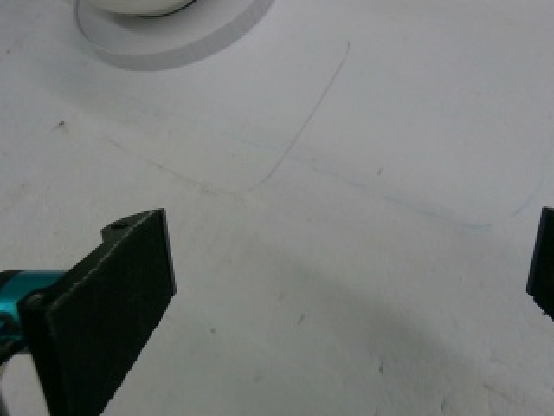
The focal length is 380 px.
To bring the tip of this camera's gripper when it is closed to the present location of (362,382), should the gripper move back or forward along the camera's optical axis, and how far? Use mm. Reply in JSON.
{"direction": "forward", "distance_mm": 51}

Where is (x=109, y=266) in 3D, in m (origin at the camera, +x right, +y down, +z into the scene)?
(-0.031, 0.011, 0.074)

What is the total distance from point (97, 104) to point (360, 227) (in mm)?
210

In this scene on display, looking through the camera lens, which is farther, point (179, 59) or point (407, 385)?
point (179, 59)

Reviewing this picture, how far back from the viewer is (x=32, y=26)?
344 millimetres

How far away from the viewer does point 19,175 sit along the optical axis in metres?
0.269

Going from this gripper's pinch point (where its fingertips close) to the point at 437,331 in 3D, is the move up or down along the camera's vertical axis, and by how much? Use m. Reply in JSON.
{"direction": "down", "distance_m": 0.049}

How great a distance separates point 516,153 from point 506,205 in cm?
3.1

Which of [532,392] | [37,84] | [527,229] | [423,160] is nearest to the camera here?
[532,392]

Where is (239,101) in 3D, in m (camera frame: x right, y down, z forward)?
(-0.024, -0.069, 0.248)

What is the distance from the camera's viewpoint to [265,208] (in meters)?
0.210

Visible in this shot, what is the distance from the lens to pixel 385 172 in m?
0.200

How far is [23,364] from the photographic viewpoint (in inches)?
8.19

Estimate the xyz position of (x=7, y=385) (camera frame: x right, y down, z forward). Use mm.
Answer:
(-137, 91, 205)

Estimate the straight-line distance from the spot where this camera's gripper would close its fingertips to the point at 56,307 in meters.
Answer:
0.073

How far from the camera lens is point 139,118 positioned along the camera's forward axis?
26.3 centimetres

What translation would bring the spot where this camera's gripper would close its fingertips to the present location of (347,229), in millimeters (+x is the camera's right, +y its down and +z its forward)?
(18, 5, 82)

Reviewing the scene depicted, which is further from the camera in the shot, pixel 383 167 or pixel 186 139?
pixel 186 139

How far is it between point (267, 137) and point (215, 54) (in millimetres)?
88

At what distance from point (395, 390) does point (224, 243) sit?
0.363 ft

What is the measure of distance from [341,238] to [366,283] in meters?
0.026

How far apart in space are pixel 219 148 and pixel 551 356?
200mm

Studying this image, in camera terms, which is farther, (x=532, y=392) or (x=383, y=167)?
(x=383, y=167)

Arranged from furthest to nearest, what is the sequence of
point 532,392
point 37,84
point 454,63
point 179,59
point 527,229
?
point 37,84 → point 179,59 → point 454,63 → point 527,229 → point 532,392

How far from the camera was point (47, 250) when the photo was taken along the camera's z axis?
236 millimetres

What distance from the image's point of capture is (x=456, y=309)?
0.537 ft

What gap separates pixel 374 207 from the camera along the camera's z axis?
194 mm
